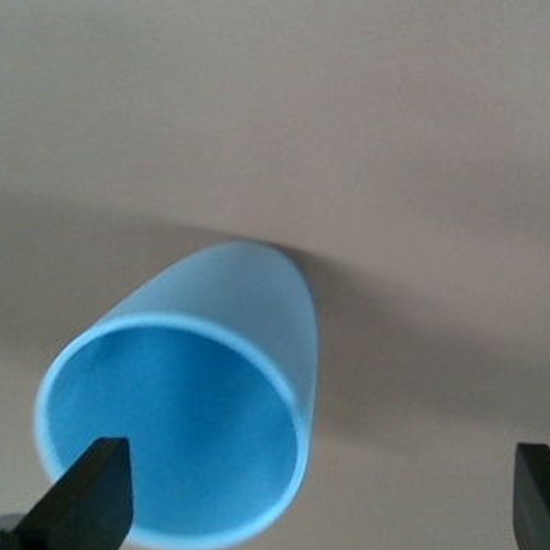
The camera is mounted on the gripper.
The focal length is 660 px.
<question>What is the remaining forward travel for the fingers to reach the cup in centimeters? A rough figure will do.</question>
<answer>Approximately 11 cm.</answer>
<question>is the cup left of the jaws
True or false?</question>
<answer>True.</answer>
